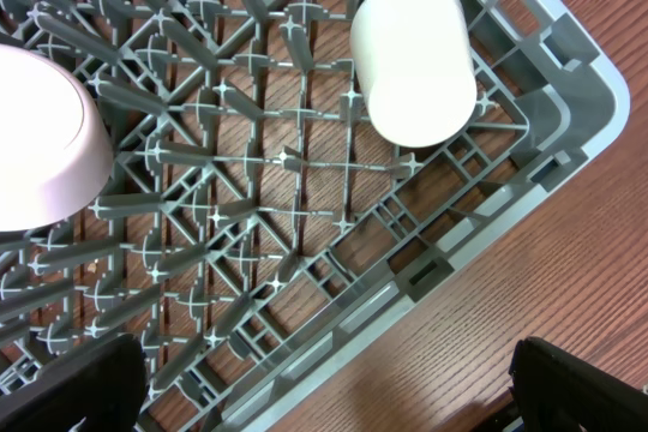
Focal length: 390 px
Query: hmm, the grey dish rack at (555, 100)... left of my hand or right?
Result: Right, that's it.
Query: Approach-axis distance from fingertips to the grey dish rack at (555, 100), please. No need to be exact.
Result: Approx. 18 cm.
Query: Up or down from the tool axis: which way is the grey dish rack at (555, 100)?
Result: Go up.
